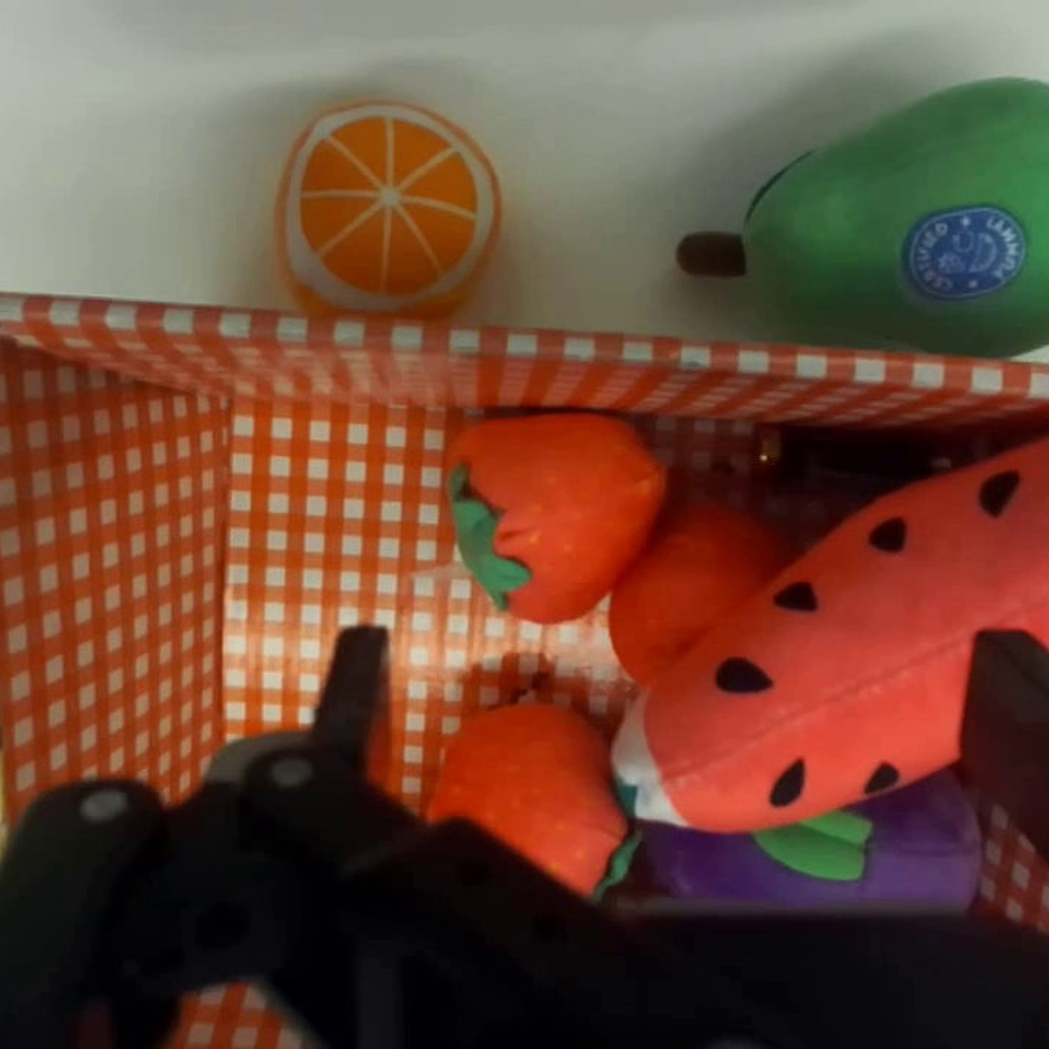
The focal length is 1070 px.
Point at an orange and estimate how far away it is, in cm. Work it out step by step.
Location: (386, 216)
Endpoints: (279, 206), (500, 209)
Apparent span = sqrt((500 - 279)**2 + (209 - 206)**2) = 221 px
Actual span ~ 5.3 cm
Distance from the camera = focal length * actual span / apparent span = 1070 * 5.3 / 221 = 25.7 cm
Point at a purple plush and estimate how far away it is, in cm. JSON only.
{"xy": [924, 828], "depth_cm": 25.3}
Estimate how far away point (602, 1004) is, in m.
0.075
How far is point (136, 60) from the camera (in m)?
0.280
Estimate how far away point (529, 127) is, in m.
0.279
